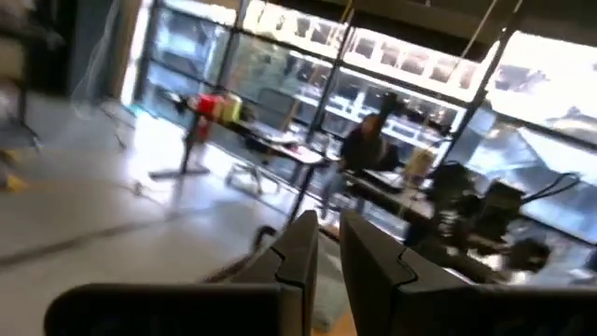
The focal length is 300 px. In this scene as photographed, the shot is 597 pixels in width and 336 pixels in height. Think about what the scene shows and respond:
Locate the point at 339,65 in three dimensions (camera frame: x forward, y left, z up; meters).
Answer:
(3.323, -0.417, 1.164)

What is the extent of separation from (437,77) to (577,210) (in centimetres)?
163.5

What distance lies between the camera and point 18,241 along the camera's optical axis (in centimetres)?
161.7

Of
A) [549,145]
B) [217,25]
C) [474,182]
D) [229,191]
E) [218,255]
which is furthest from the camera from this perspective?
[217,25]

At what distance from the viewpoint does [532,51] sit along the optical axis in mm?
2495

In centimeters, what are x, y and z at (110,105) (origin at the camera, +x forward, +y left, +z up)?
(435.9, 277.8, 96.7)

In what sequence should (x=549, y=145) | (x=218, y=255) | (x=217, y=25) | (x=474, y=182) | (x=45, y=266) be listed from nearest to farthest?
(x=474, y=182) → (x=45, y=266) → (x=218, y=255) → (x=549, y=145) → (x=217, y=25)

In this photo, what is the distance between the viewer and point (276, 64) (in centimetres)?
367.1

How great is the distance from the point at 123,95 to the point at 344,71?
3.296m

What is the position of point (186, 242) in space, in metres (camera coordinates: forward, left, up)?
(2.195, 0.840, -0.516)

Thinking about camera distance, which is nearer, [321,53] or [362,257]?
[362,257]

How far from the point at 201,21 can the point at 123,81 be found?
1471 millimetres

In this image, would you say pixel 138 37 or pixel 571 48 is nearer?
pixel 571 48

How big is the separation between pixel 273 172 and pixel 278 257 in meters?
3.987

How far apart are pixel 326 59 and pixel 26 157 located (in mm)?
2919

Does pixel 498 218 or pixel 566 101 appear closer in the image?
pixel 498 218

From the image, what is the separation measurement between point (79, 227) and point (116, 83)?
3.117 m

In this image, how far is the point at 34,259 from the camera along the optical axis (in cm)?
155.5

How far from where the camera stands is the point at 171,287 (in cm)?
3.6

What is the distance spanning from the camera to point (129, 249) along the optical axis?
1893 mm

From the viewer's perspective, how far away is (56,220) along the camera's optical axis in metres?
1.868

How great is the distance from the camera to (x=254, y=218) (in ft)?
9.669

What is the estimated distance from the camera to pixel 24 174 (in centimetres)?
217.5
